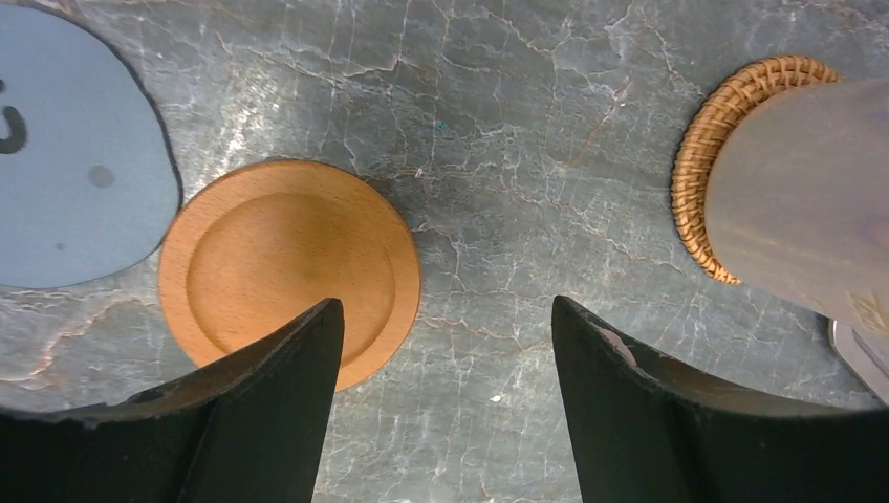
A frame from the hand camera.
Of the blue-grey disc and the wooden coaster at (288, 236), the object with the larger distance to the gripper's fingertips is the blue-grey disc.
The side of the image the blue-grey disc must move toward to reach the wicker coaster at (776, 73) is the right.
For the wicker coaster at (776, 73) versus the wooden coaster at (288, 236) in the camera frame, the vertical direction is up.
